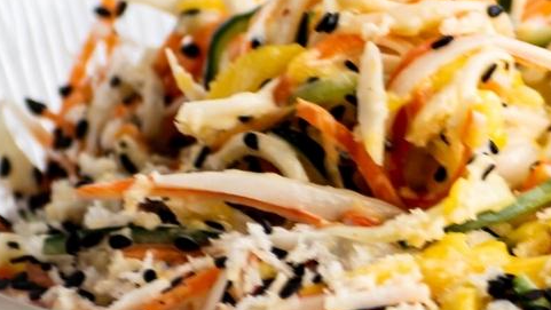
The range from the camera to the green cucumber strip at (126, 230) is 49.9 cm.
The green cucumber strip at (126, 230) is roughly 0.4 cm across.
